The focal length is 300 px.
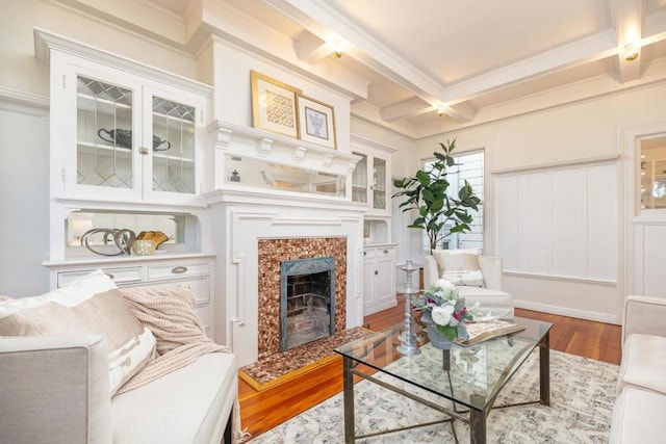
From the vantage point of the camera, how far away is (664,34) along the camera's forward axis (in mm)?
2465

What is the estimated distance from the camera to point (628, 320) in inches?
68.6

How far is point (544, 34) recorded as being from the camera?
8.95ft

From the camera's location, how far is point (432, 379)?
1337 mm

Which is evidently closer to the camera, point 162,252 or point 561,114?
point 162,252

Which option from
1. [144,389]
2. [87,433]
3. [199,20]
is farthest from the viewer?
[199,20]

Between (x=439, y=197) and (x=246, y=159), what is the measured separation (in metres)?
2.58

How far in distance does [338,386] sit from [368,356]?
26.5 inches

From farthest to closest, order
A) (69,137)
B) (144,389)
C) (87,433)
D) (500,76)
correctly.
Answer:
(500,76), (69,137), (144,389), (87,433)

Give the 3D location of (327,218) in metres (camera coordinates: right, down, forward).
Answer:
(-0.06, -0.03, 2.98)

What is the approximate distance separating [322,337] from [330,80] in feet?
8.52

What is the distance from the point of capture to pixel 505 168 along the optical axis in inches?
161

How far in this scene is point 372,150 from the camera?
3969 mm

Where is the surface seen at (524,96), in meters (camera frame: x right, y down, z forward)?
(2.52, -1.65, 3.92)

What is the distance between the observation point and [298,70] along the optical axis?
9.52 feet

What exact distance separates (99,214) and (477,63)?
3800 mm

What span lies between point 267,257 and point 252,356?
789 mm

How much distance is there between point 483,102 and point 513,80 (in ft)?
3.01

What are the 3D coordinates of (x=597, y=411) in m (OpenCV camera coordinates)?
(1.54, 1.10, 1.74)

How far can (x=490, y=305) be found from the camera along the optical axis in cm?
274

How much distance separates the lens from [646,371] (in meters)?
1.25

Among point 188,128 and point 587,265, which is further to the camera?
point 587,265

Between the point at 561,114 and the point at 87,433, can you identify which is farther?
the point at 561,114
